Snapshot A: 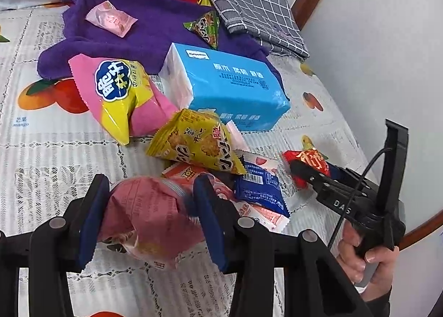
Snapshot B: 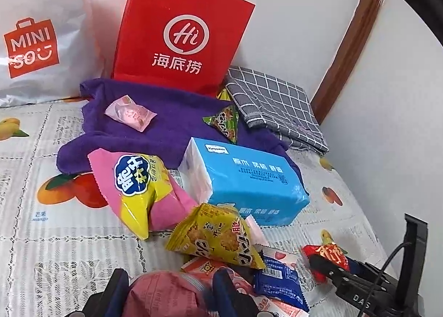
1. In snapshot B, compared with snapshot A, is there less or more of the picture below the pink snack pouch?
Less.
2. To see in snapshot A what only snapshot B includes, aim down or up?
Up.
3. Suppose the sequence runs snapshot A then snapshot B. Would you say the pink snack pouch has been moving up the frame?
No.
